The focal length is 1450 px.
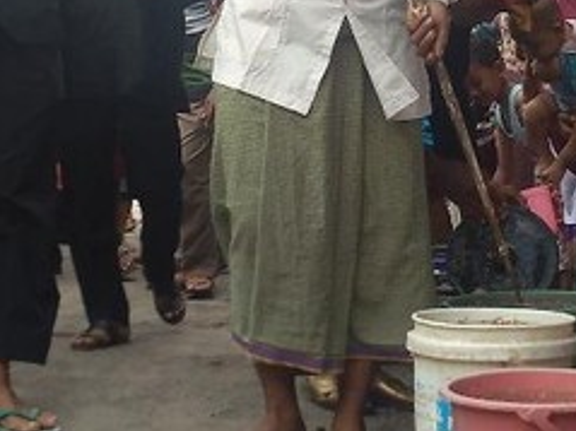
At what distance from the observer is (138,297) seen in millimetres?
6539

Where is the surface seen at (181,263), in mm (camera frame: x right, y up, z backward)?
(-494, -225, -6961)

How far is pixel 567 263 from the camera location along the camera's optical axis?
5136mm

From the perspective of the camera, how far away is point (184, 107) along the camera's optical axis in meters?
5.97

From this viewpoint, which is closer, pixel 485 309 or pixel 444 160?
pixel 485 309

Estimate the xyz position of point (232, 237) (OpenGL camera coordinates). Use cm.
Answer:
(-13, -5, -352)

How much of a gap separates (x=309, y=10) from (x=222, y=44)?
0.26 metres

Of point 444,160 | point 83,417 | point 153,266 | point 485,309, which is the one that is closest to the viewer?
point 485,309

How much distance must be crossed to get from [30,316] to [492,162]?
2.96 m

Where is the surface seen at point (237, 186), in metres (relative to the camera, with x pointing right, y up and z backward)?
(-0.12, 0.07, -3.50)

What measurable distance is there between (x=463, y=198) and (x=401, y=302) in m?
1.33

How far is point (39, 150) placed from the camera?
4052mm

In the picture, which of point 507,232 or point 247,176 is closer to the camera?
point 247,176

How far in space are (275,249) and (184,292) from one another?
308 cm

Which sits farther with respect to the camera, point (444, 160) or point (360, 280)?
point (444, 160)

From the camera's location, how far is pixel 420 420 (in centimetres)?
318

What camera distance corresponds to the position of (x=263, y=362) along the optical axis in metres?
3.48

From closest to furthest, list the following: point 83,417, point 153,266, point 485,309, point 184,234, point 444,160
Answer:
point 485,309
point 83,417
point 444,160
point 153,266
point 184,234

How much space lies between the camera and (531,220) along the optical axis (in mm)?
4818

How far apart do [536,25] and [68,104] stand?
2.00 metres

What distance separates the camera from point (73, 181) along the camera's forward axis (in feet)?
18.3

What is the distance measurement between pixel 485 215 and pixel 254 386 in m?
0.86

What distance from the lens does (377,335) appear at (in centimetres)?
351
